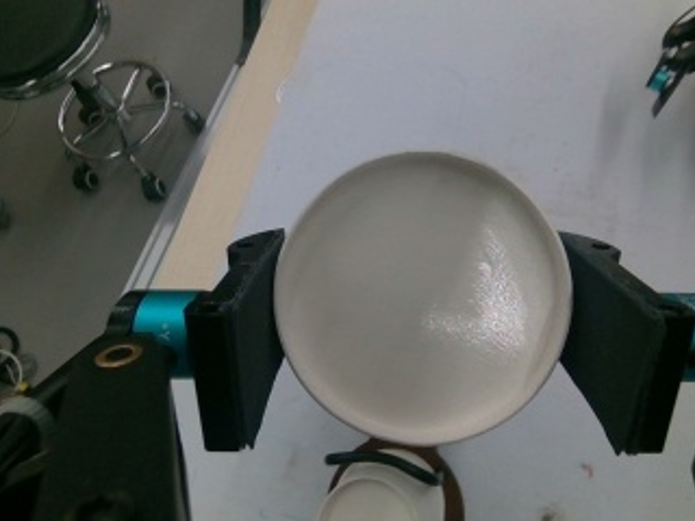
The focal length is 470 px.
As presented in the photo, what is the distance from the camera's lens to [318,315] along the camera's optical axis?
9.3 cm

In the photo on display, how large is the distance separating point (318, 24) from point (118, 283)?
3.140ft

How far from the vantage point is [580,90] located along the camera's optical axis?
1.557ft

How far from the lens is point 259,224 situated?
0.486 m

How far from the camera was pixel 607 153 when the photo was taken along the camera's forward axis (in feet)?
1.458

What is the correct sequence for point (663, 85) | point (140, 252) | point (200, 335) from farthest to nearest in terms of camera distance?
point (140, 252)
point (663, 85)
point (200, 335)

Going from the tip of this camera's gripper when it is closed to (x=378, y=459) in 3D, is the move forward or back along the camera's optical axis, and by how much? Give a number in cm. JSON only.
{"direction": "forward", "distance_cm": 15.2}

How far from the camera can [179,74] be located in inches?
57.58

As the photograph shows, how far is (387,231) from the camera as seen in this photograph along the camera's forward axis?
0.309 ft

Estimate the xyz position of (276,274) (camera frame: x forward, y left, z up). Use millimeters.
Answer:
(93, 13, -3)

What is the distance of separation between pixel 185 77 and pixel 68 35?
493mm

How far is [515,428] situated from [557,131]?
29.2 cm

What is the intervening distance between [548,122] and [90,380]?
49.4 centimetres

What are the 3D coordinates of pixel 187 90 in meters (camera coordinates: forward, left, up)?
(1.435, 0.474, 0.510)

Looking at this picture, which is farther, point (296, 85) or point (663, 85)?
point (296, 85)

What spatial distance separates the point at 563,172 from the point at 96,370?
46.2 centimetres

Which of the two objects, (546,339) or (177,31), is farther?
(177,31)

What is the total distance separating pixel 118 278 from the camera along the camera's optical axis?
1.269 meters

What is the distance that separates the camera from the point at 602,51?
48.7cm

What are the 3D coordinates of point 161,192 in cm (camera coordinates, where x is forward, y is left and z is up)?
(130.6, 50.0, 18.5)

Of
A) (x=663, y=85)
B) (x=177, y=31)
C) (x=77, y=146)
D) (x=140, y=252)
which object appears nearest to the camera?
(x=663, y=85)

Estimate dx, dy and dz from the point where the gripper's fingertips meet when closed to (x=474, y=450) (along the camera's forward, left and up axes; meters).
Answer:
(0.261, -0.086, -0.146)

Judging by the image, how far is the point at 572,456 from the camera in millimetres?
358

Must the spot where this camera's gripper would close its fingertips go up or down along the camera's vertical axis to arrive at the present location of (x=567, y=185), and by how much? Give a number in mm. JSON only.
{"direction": "up", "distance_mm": 79}

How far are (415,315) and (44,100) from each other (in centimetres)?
182.8

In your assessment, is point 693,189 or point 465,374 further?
point 693,189

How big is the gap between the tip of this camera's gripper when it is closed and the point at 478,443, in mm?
311
